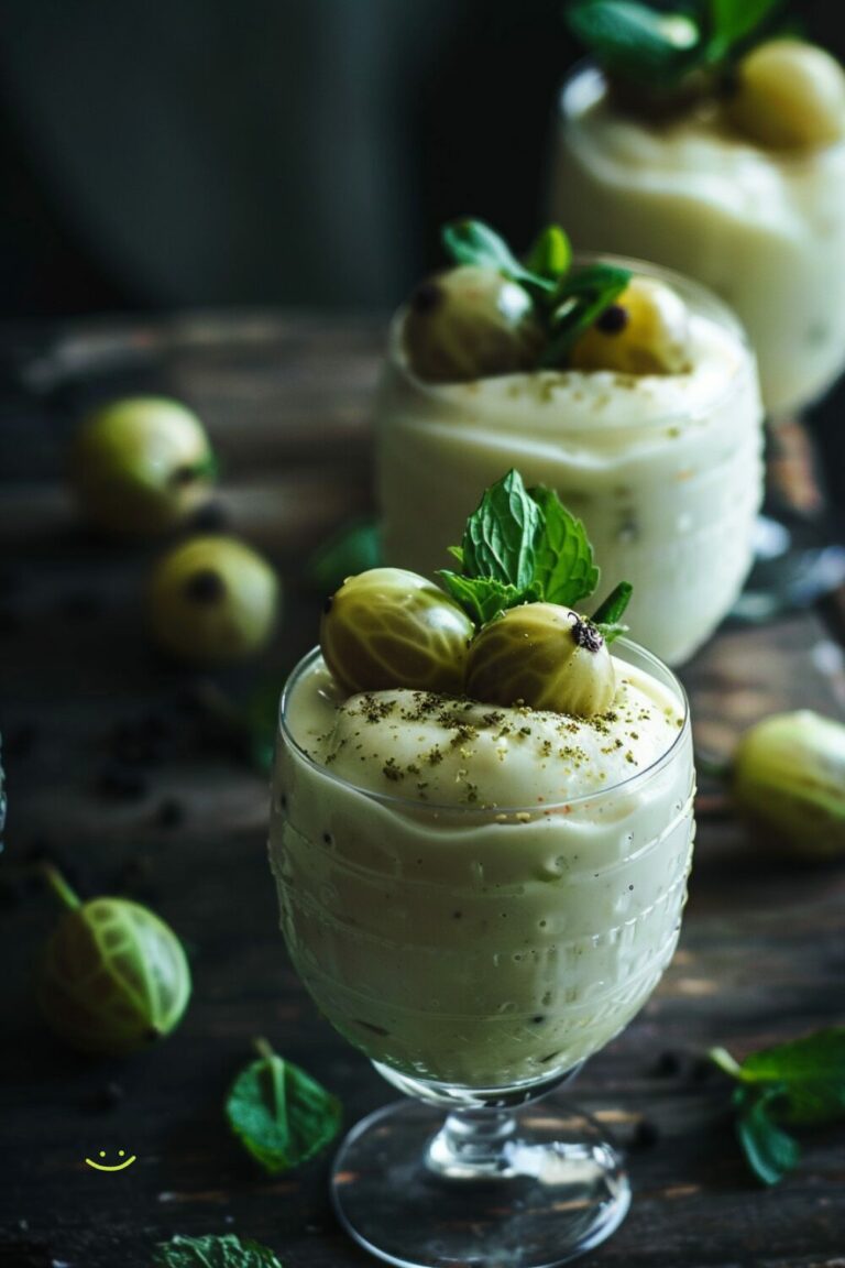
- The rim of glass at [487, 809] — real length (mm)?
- 63 mm
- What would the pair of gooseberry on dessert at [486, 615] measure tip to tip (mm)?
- 54 mm
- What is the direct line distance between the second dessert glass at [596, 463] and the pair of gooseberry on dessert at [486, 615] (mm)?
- 84 mm
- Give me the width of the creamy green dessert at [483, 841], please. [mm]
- 70 mm
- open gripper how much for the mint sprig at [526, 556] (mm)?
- 31 mm
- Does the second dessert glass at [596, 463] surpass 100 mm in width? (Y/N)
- N
